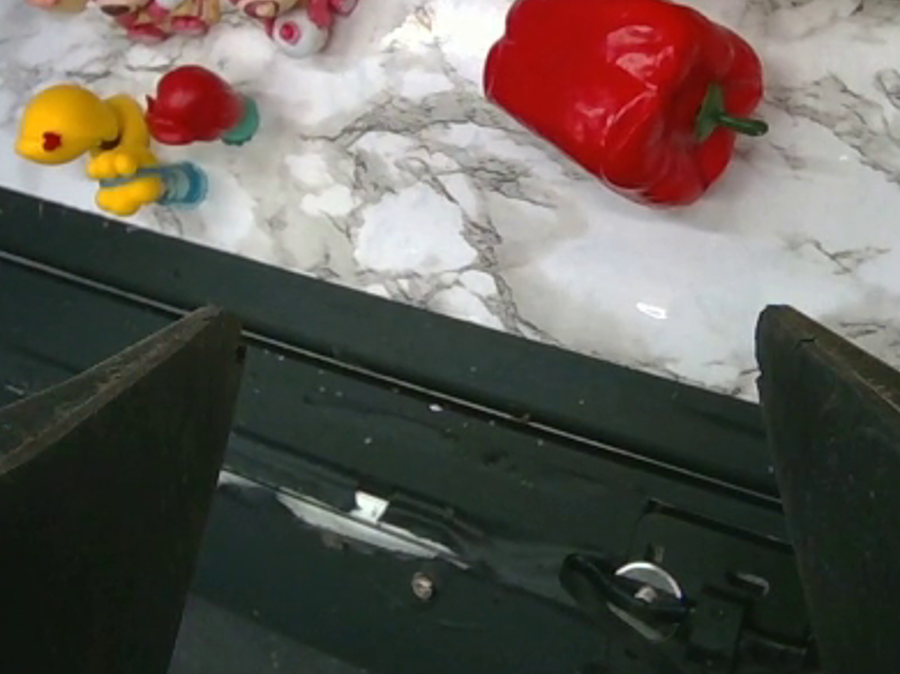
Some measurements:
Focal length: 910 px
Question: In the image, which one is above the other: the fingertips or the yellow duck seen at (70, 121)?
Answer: In the image, the yellow duck seen at (70, 121) is above the fingertips.

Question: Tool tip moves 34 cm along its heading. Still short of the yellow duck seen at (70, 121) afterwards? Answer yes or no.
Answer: no

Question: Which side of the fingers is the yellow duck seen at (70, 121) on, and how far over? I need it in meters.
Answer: 0.198 m left, more or less.

